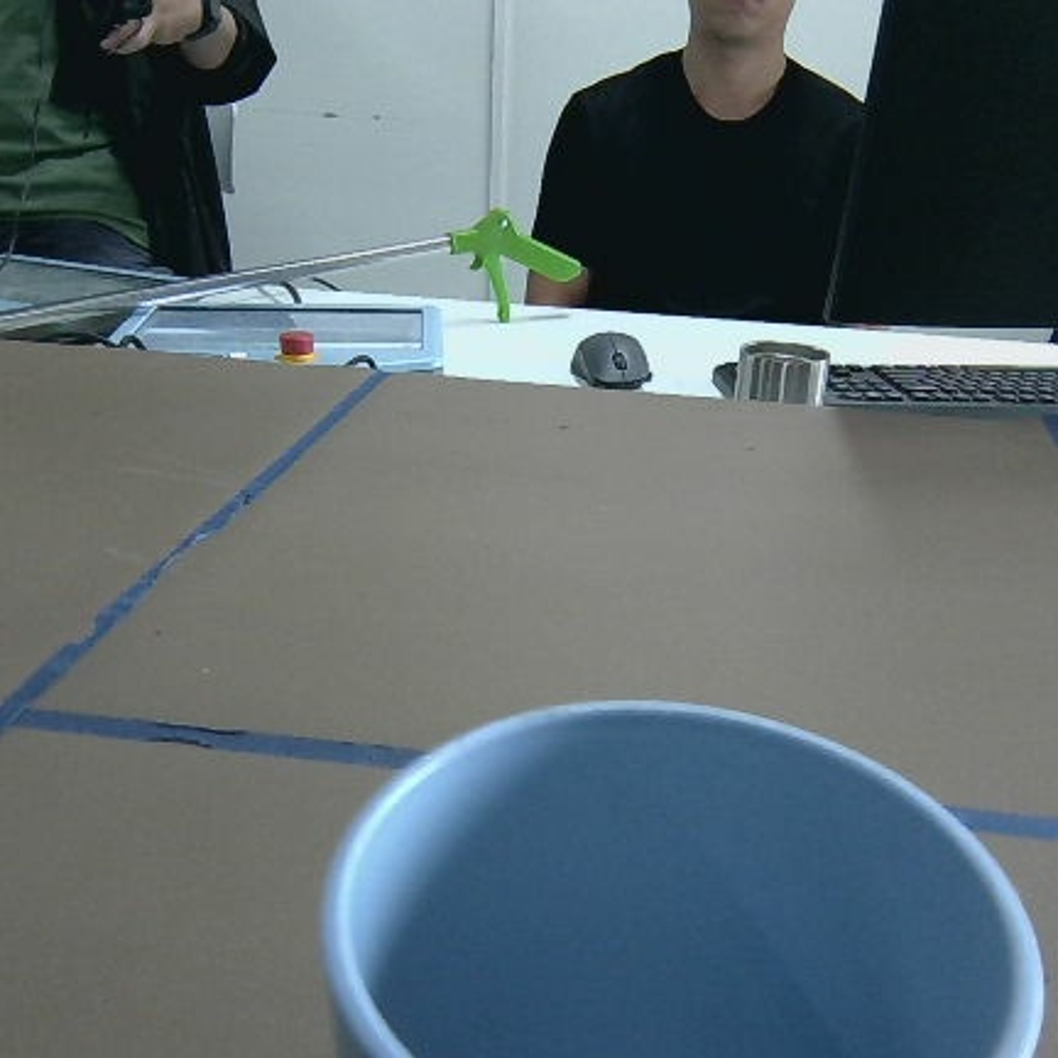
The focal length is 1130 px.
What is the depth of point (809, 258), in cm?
149.3
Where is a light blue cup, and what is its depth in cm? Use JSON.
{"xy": [645, 936], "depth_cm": 17.5}
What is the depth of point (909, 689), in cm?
38.5
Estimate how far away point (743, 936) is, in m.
0.169
